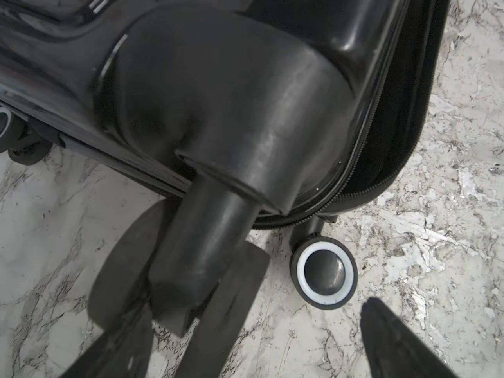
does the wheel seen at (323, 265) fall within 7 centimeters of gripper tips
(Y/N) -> N
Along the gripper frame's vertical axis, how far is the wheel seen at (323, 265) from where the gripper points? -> down 9.3 centimeters
